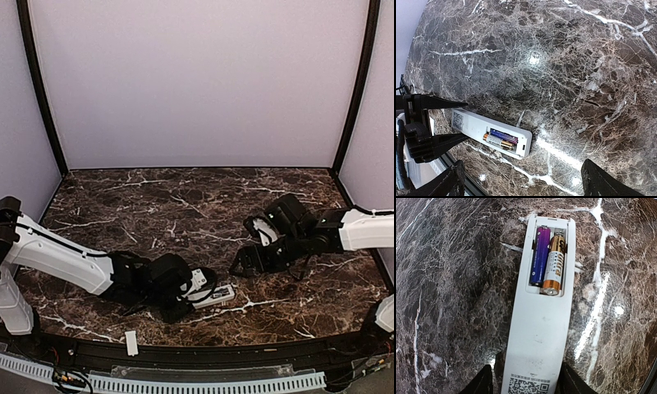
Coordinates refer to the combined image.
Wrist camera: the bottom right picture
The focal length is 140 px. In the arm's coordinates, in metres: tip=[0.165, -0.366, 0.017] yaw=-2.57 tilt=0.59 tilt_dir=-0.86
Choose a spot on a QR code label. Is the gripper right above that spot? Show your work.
QR code label: at (526, 388)
Spot straight below the gripper: (526, 370)
Error right in the image ≈ 0.002 m
Error up in the image ≈ -0.007 m
Image right, in the arm's axes = (cos(yaw), sin(yaw)) = (cos(-2.57), sin(-2.57)) = (-0.841, -0.541)
Image up, in the arm's axes = (-sin(yaw), cos(yaw)) = (0.541, -0.841)
Move = error right × image right + error up × image up = 0.002 × (-0.841, -0.541) + (-0.007) × (0.541, -0.841) = (-0.005, 0.005) m
Target = tip + move = (0.165, -0.366) + (-0.005, 0.005) = (0.160, -0.361) m
Length of the move = √((-0.005)² + 0.005²) = 0.007 m
Lined up (within 0.02 m)? 0.007 < 0.02, so yes
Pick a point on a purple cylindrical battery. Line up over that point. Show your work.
Purple cylindrical battery: at (538, 254)
Spot straight below the gripper: (526, 370)
Error right in the image ≈ 0.011 m
Error up in the image ≈ 0.078 m
Image right, in the arm's axes = (cos(yaw), sin(yaw)) = (cos(-2.57), sin(-2.57)) = (-0.841, -0.541)
Image up, in the arm's axes = (-sin(yaw), cos(yaw)) = (0.541, -0.841)
Move = error right × image right + error up × image up = 0.011 × (-0.841, -0.541) + 0.078 × (0.541, -0.841) = (0.033, -0.072) m
Target = tip + move = (0.165, -0.366) + (0.033, -0.072) = (0.198, -0.438) m
Length of the move = √(0.033² + (-0.072)²) = 0.079 m
Lined up before moving (within 0.02 m)? 0.079 ≥ 0.02, so no
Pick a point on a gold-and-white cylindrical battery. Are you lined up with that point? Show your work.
Gold-and-white cylindrical battery: at (555, 263)
Spot straight below the gripper: (526, 370)
Error right in the image ≈ 0.021 m
Error up in the image ≈ 0.072 m
Image right, in the arm's axes = (cos(yaw), sin(yaw)) = (cos(-2.57), sin(-2.57)) = (-0.841, -0.541)
Image up, in the arm's axes = (-sin(yaw), cos(yaw)) = (0.541, -0.841)
Move = error right × image right + error up × image up = 0.021 × (-0.841, -0.541) + 0.072 × (0.541, -0.841) = (0.021, -0.072) m
Target = tip + move = (0.165, -0.366) + (0.021, -0.072) = (0.186, -0.438) m
Length of the move = √(0.021² + (-0.072)²) = 0.075 m
Lined up (within 0.02 m)? 0.075 ≥ 0.02, so no
